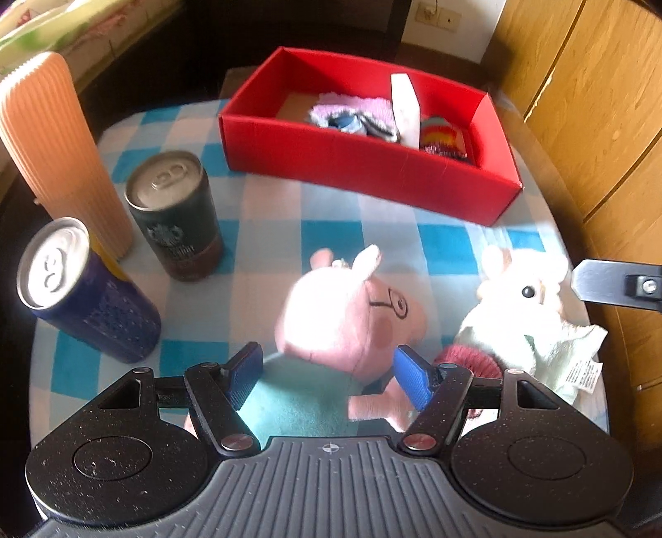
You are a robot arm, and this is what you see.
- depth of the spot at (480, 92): 32.1 centimeters
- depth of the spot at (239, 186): 28.7 centimeters
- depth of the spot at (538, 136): 69.6 centimeters
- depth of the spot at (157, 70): 46.5 centimeters
